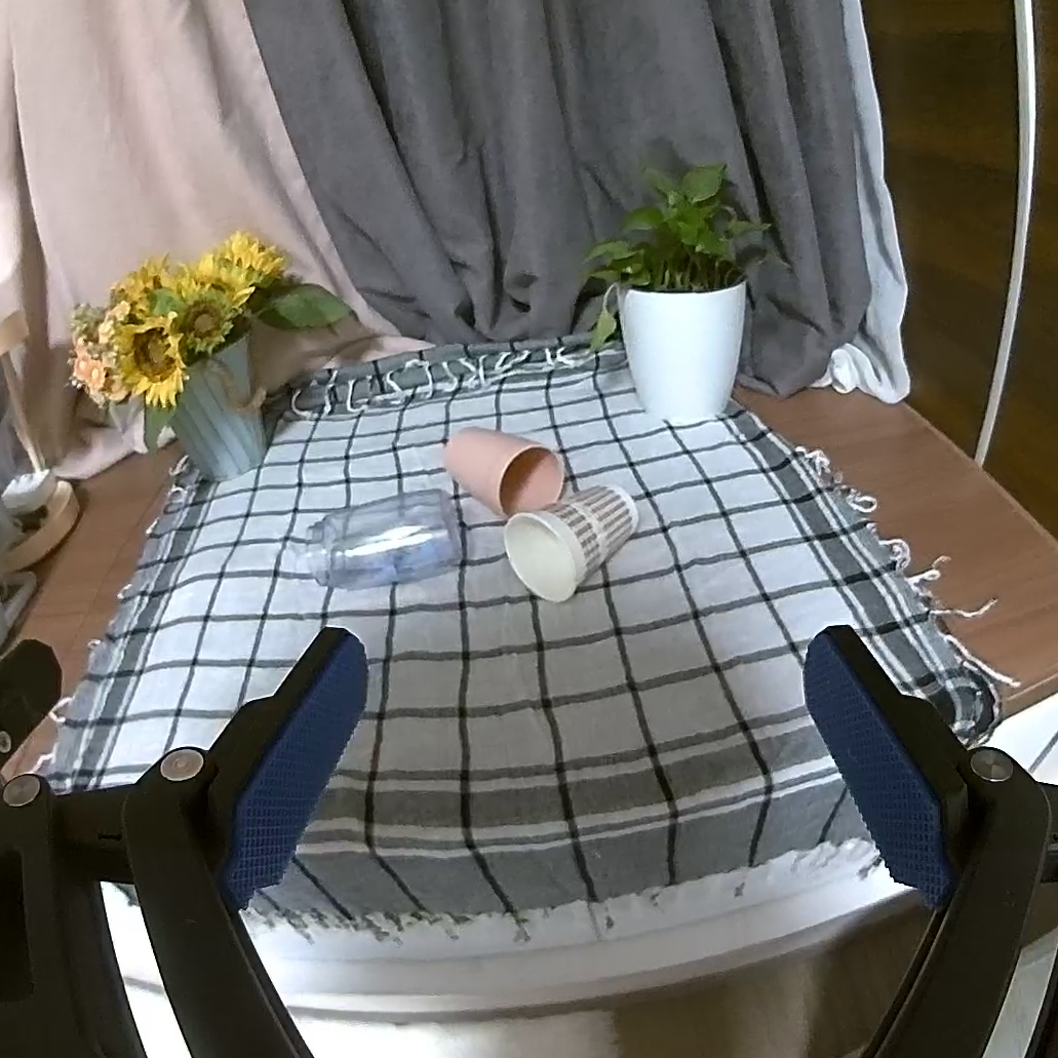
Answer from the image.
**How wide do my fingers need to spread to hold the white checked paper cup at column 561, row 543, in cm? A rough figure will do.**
about 6 cm

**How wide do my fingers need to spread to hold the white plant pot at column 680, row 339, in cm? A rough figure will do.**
about 12 cm

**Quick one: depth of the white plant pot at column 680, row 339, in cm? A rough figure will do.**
about 63 cm

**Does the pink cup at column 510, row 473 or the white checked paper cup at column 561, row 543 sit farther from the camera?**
the pink cup

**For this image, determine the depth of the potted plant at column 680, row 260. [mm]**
about 620 mm

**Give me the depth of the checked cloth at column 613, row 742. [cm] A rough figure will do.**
about 37 cm

